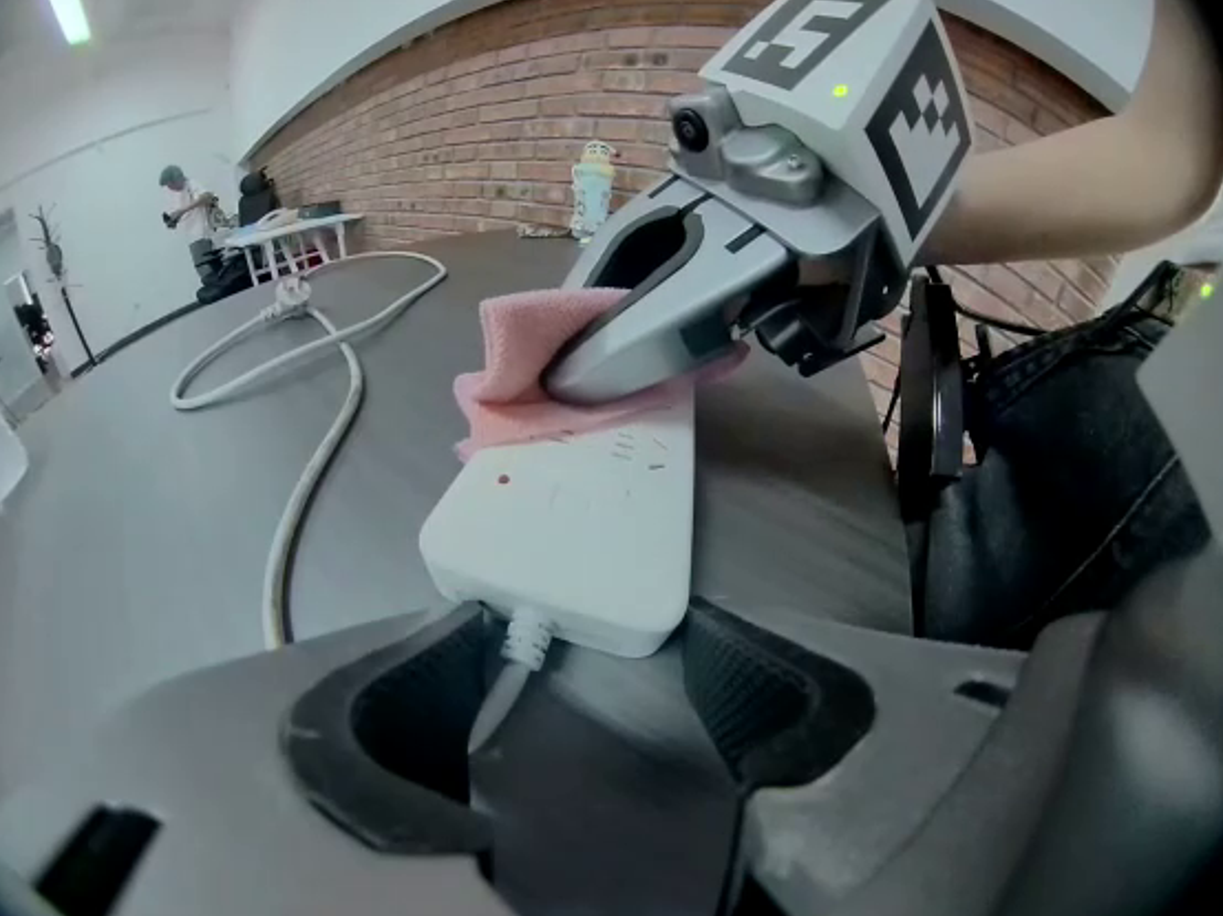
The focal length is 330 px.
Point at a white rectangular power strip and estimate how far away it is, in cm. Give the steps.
Position in the image: (570, 530)
Opposite edges: (429, 519), (692, 528)
Size in pixels = sqrt((692 - 429)^2 + (528 - 519)^2) = 263 px
Actual size ≈ 8.6 cm
Distance = focal length * actual size / size in pixels = 330 * 8.6 / 263 = 10.8 cm
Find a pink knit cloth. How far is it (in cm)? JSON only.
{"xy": [502, 400], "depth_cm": 13.4}
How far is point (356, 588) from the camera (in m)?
0.10
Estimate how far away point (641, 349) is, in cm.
11.7
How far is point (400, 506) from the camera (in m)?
0.14
